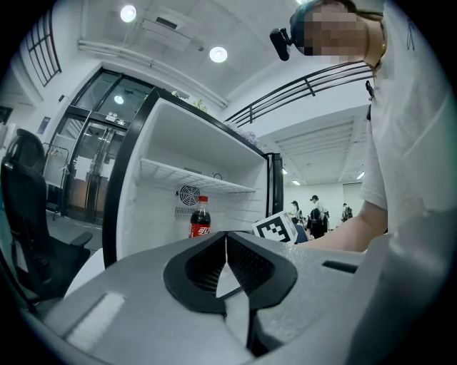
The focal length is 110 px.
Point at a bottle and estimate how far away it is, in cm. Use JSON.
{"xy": [201, 218], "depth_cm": 29.7}
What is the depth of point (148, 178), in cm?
29.7
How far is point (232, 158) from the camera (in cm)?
38.6
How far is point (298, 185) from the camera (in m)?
5.168
